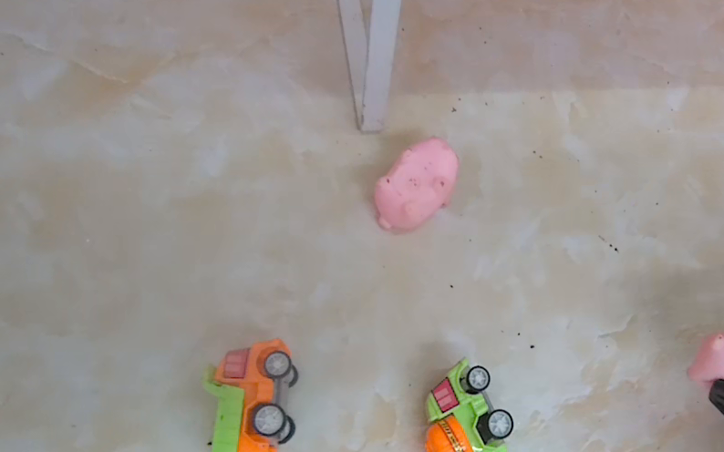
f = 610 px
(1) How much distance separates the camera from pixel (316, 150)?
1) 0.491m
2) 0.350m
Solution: 2) 0.350m
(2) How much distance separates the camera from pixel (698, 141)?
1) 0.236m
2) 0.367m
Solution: 2) 0.367m
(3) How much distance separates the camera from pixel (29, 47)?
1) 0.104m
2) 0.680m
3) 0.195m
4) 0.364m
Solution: 4) 0.364m
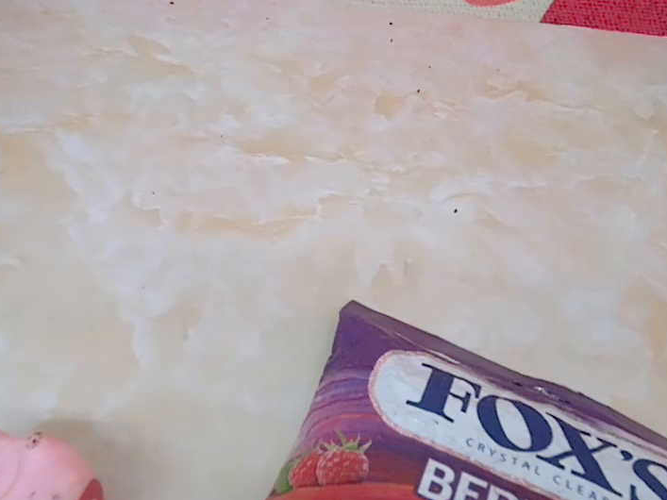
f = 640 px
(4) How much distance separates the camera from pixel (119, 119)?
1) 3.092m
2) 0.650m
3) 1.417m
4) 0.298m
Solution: 4) 0.298m
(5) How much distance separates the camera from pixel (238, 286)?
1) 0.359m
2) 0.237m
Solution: 2) 0.237m
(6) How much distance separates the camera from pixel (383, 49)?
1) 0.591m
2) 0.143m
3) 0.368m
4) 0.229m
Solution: 3) 0.368m
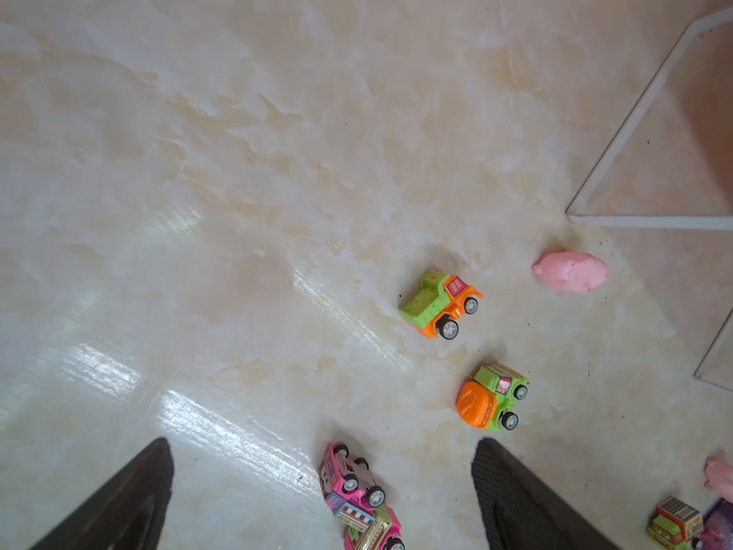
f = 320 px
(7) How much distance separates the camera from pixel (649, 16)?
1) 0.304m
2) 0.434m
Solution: 1) 0.304m
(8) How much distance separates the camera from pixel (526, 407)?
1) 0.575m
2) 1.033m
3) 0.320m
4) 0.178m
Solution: 3) 0.320m
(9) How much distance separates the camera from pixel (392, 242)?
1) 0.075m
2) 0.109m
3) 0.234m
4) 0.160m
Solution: 3) 0.234m
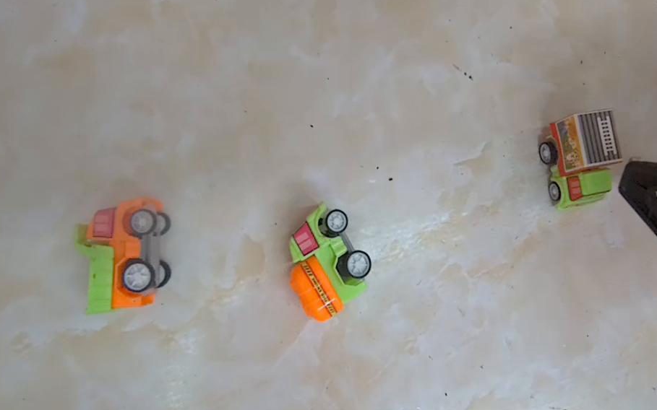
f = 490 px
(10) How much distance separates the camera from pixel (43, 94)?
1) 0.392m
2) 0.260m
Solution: 2) 0.260m
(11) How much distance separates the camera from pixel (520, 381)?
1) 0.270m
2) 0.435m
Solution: 1) 0.270m
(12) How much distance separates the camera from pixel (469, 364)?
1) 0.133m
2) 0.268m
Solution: 2) 0.268m
